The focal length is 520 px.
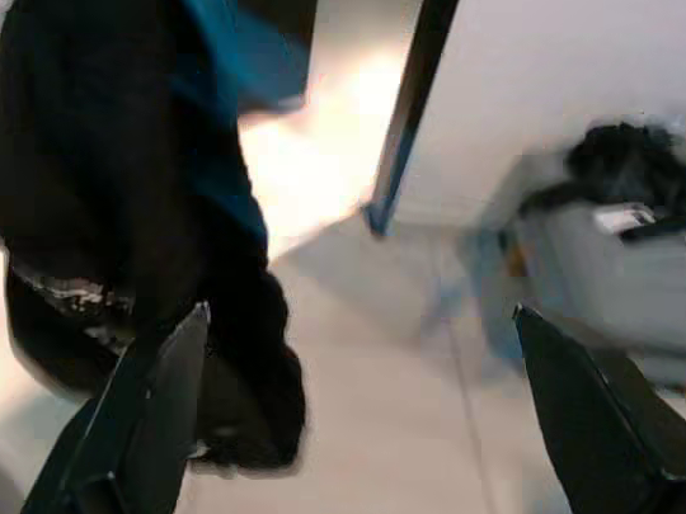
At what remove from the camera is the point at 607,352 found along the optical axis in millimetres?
88

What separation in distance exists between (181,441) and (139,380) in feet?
0.059

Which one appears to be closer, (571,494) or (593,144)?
(571,494)

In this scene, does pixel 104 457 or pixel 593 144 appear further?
pixel 593 144

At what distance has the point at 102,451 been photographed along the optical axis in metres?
0.067

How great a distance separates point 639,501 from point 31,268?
20.0 cm

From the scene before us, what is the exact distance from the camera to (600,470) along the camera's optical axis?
81mm

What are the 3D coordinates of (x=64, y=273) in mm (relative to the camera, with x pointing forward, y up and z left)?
(189, -6, 104)

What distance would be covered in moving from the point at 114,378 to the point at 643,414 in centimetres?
7.8

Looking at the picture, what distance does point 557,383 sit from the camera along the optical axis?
9.5cm

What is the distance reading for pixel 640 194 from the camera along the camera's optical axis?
97.8 centimetres

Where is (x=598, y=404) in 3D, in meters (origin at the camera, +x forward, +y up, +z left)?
(0.081, -0.023, -0.039)

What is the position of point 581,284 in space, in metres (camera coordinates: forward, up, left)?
(0.991, -0.052, -0.449)

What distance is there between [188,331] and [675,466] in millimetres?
78

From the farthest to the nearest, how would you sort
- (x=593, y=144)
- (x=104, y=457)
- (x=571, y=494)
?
(x=593, y=144)
(x=571, y=494)
(x=104, y=457)

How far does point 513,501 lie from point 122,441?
101.1cm

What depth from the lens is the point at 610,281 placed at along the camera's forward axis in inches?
35.44

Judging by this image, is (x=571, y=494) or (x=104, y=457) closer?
(x=104, y=457)

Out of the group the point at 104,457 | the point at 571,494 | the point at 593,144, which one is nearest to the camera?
the point at 104,457

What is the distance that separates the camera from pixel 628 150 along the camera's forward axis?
3.324ft

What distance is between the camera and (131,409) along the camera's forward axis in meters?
0.074

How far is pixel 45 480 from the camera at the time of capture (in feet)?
0.216
